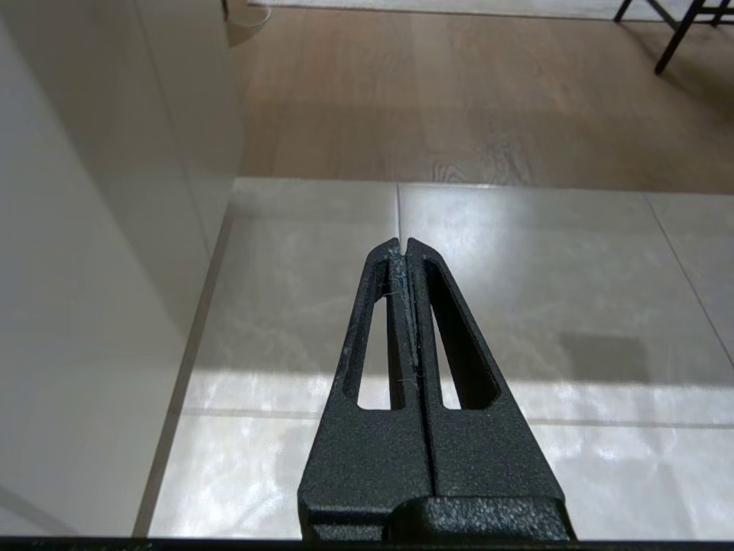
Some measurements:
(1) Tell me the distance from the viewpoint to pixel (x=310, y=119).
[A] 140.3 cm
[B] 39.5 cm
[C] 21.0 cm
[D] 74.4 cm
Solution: A
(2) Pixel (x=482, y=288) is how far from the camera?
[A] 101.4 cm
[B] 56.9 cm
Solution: A
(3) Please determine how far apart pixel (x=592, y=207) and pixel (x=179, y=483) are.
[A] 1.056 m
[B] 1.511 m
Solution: A
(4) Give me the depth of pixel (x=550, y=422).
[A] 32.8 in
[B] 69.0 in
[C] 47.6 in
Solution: A
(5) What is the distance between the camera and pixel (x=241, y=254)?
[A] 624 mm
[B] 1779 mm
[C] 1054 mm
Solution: C
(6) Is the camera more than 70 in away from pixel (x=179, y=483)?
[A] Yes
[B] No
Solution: B
